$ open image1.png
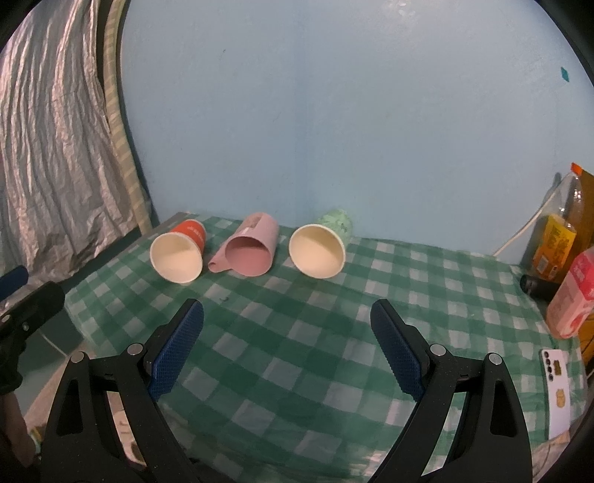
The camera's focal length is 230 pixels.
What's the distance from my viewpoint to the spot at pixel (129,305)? 29.3cm.
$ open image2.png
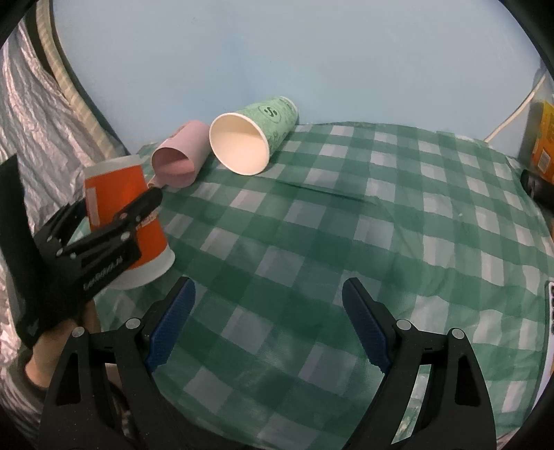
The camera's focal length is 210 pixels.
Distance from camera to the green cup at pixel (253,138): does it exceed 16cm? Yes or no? Yes.
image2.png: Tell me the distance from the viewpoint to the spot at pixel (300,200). 22.6cm.
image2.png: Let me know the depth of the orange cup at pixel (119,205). 14.4cm.
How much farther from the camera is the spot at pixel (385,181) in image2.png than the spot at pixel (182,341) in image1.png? 13.2cm.
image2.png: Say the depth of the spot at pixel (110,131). 52.0cm.
